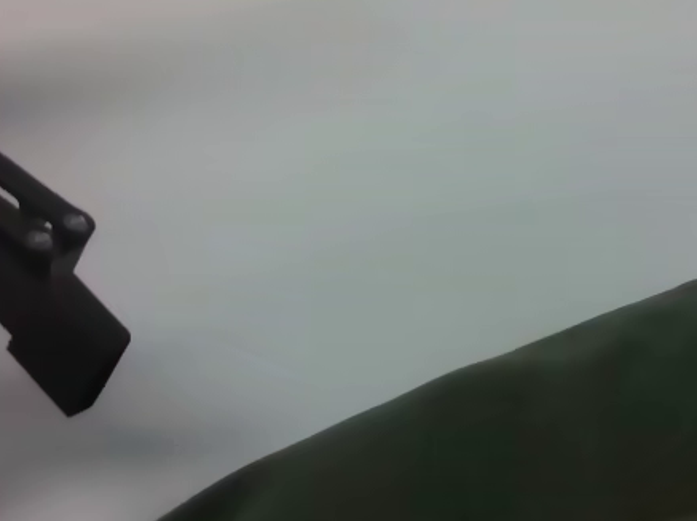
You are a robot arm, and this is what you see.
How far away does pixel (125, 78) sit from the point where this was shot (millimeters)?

approximately 391 millimetres

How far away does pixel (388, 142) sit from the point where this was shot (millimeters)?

approximately 374 millimetres

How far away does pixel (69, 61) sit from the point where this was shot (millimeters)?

approximately 395 millimetres

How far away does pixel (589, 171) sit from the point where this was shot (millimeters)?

approximately 379 millimetres

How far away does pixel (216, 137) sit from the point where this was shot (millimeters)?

approximately 368 millimetres

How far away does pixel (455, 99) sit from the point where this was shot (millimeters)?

approximately 400 millimetres

